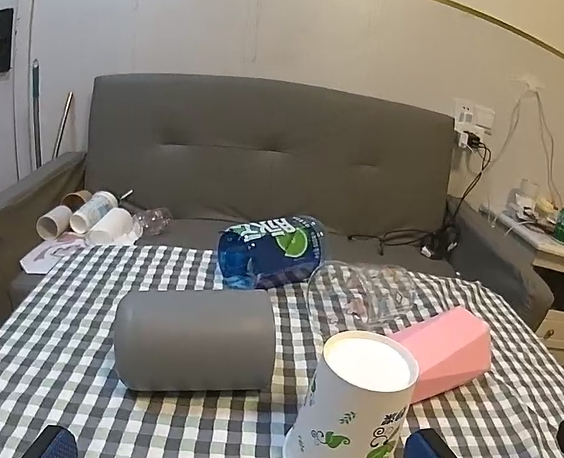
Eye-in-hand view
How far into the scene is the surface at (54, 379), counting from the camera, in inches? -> 9.4 inches
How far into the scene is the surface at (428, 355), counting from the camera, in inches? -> 10.2 inches
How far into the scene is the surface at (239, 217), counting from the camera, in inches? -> 46.7 inches
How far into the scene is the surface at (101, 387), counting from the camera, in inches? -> 9.5 inches
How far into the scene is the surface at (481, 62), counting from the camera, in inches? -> 47.6 inches
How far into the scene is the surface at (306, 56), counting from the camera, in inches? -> 47.1 inches
